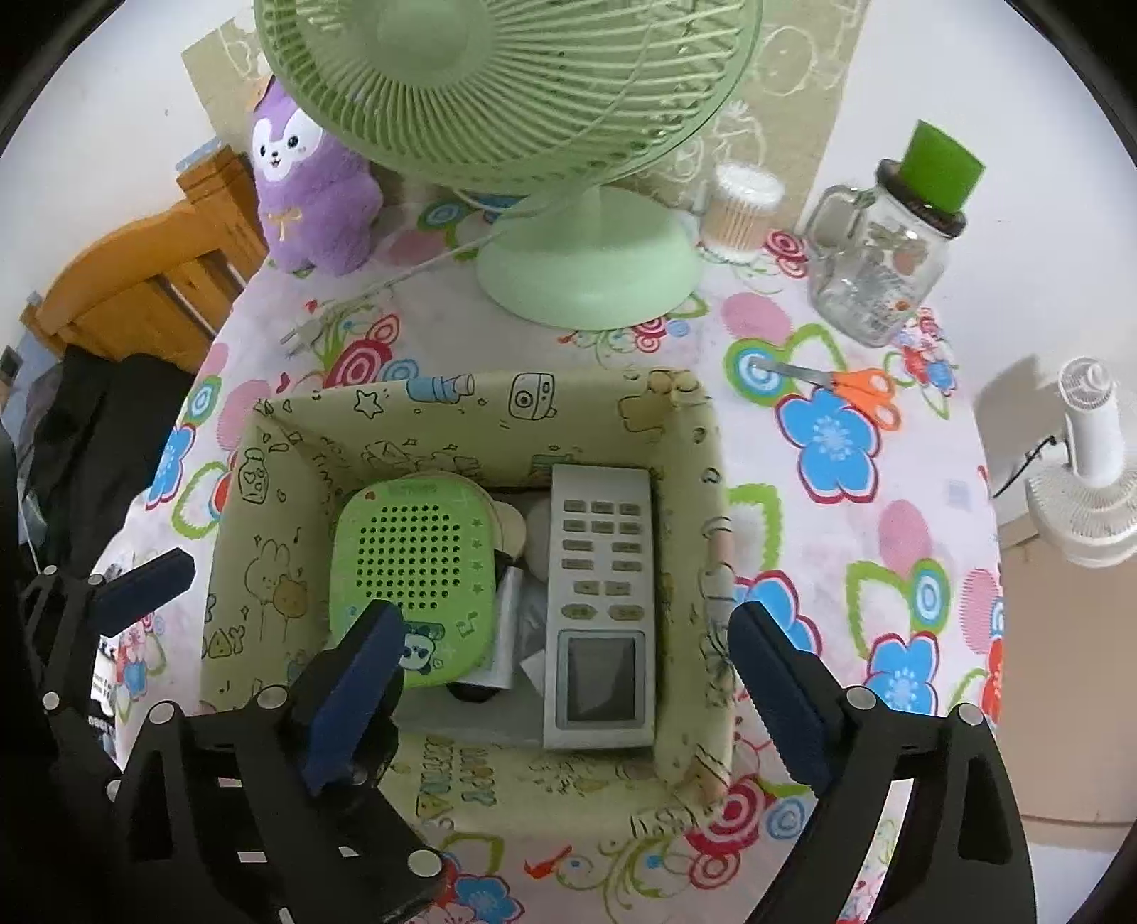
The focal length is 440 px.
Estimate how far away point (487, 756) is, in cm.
15.5
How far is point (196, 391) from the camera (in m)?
0.291
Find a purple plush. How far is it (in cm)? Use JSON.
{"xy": [321, 200], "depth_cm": 25.9}
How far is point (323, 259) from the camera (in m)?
0.310
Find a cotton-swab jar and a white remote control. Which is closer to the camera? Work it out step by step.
Cotton-swab jar: pixel (744, 194), depth ≈ 25.2 cm
White remote control: pixel (602, 566), depth ≈ 17.8 cm
Comparison: 17.8 < 25.2
Closer to the camera: white remote control
